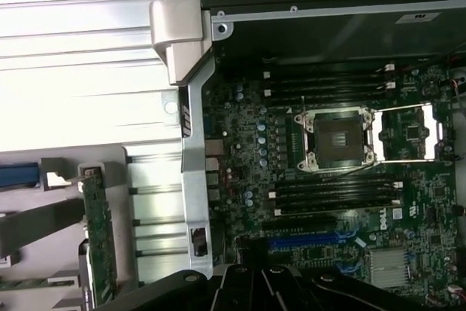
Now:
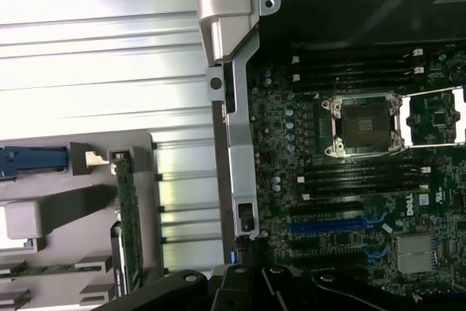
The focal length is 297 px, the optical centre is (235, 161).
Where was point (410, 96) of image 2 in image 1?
[382, 111]
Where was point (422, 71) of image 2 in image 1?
[393, 86]
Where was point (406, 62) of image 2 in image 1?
[379, 77]
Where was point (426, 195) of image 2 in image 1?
[400, 209]
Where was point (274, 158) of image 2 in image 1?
[247, 173]
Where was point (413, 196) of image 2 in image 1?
[386, 211]
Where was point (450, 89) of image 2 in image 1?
[420, 106]
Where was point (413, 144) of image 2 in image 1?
[385, 160]
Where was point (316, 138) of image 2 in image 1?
[289, 153]
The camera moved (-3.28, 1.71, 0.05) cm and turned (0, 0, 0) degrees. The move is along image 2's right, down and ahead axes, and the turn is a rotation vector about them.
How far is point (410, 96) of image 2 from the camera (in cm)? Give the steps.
In image 1: (382, 111)
Lens distortion: small
Corrected for the turn = (382, 111) rotated by (0, 0, 0) degrees = (382, 111)
Disparity in x = 382 − 410 = -28 px
Pixels from centre = 382 − 235 = 147 px
Depth = (focal length × move right − pixels from centre × move ahead) ÷ disparity = (297 × (-3.28) − 147 × 0.05) ÷ (-28) = (-974.16 − 7.35) ÷ (-28) = -981.51 ÷ (-28) = 35.1 cm
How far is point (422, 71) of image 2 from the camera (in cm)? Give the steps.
In image 1: (393, 86)
Lens distortion: small
Corrected for the turn = (393, 86) rotated by (0, 0, 0) degrees = (393, 86)
Disparity in x = 393 − 422 = -29 px
Pixels from centre = 393 − 235 = 158 px
Depth = (focal length × move right − pixels from centre × move ahead) ÷ disparity = (297 × (-3.28) − 158 × 0.05) ÷ (-29) = (-974.16 − 7.9) ÷ (-29) = -982.06 ÷ (-29) = 33.9 cm
